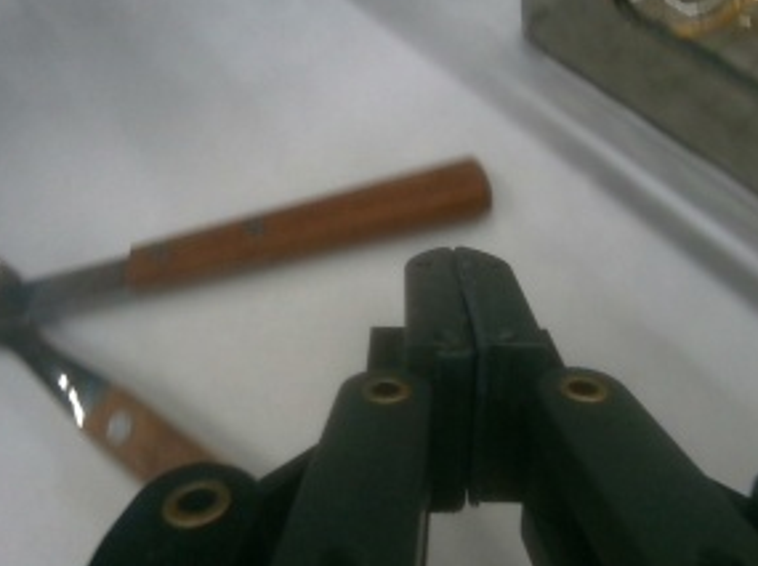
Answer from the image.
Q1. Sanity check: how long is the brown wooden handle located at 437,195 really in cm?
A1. 9.5 cm.

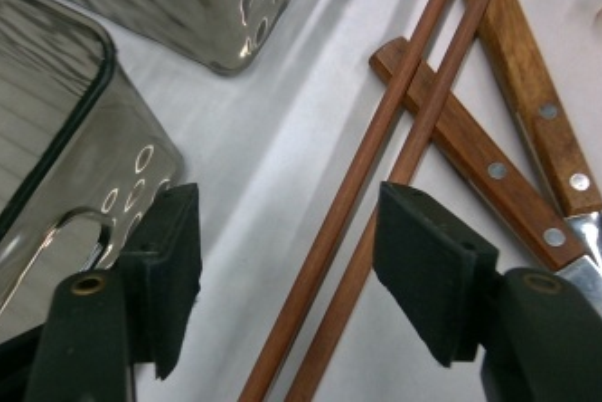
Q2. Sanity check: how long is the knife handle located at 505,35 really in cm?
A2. 8.5 cm.

